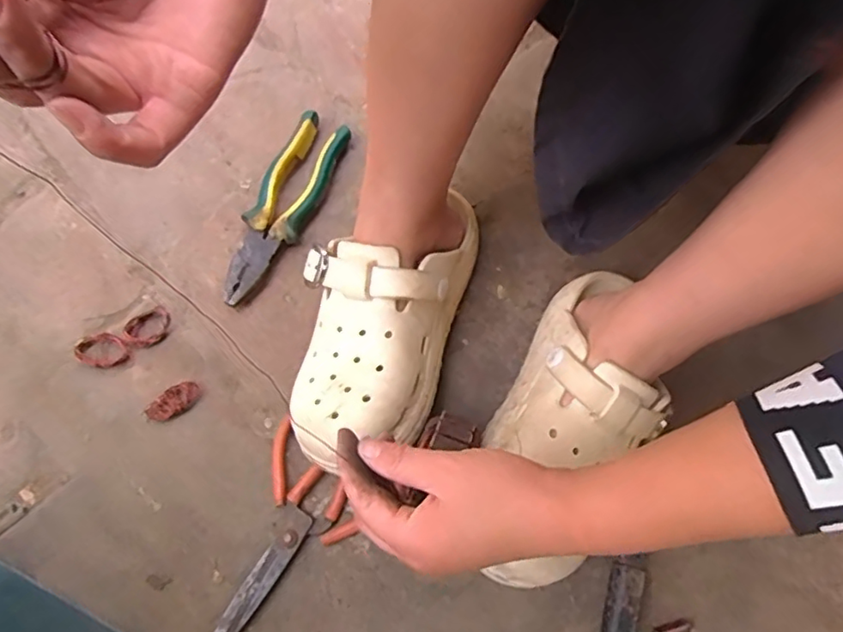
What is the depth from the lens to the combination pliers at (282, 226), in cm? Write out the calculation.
Edges: (319, 122), (225, 297)
Actual size parallel to the image plane ≈ 17.7 cm
Size in pixels = √((319 - 225)² + (297 - 122)²) = 199 px
Focal length ≈ 590 px
Distance = focal length × actual size / size in pixels = 590 × 17.7 / 199 = 52.5 cm
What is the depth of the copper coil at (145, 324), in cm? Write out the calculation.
Edges: (122, 337), (170, 314)
Actual size parallel to the image plane ≈ 4.5 cm
Size in pixels = √((170 - 122)² + (337 - 314)²) = 53 px
Distance = focal length × actual size / size in pixels = 590 × 4.5 / 53 = 50.1 cm
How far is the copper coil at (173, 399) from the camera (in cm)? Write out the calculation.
Edges: (148, 418), (199, 385)
Actual size parallel to the image plane ≈ 5.0 cm
Size in pixels = √((199 - 148)² + (418 - 385)²) = 61 px
Distance = focal length × actual size / size in pixels = 590 × 5.0 / 61 = 48.4 cm
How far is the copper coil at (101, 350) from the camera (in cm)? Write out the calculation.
Edges: (75, 357), (128, 344)
Actual size parallel to the image plane ≈ 4.5 cm
Size in pixels = √((128 - 75)² + (357 - 344)²) = 55 px
Distance = focal length × actual size / size in pixels = 590 × 4.5 / 55 = 48.3 cm
